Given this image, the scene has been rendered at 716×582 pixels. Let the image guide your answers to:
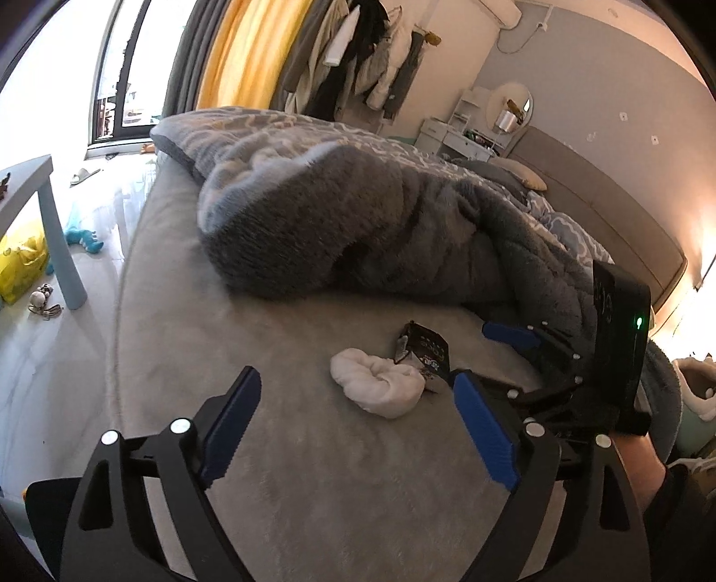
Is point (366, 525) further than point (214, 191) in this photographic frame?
No

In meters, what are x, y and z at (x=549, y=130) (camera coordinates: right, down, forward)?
(1.460, -1.262, 1.398)

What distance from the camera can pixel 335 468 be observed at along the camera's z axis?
6.09 inches

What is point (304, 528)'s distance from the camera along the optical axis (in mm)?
116

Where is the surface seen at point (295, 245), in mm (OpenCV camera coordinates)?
(-44, -38, 193)

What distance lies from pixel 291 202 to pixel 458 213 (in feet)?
0.72

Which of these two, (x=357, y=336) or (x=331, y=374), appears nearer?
(x=331, y=374)

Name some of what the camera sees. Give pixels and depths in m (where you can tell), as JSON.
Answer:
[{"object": "yellow bag", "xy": [23, 264]}, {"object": "bulky grey fleece blanket", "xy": [358, 215], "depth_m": 0.211}, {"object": "floor", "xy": [45, 349]}, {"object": "tissue wad", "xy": [381, 383], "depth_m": 0.188}]

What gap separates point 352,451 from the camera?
0.557 ft

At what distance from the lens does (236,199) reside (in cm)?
17.0

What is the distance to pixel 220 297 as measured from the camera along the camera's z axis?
221 millimetres

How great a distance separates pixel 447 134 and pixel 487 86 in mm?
722

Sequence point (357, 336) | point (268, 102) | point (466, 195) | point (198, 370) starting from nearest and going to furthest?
point (198, 370), point (357, 336), point (466, 195), point (268, 102)

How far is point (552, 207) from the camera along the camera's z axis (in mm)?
1337

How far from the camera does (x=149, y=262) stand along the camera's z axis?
8.83 inches

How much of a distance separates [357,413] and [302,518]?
92mm

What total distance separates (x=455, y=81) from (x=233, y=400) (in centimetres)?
269.4

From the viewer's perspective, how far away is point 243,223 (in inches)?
6.81
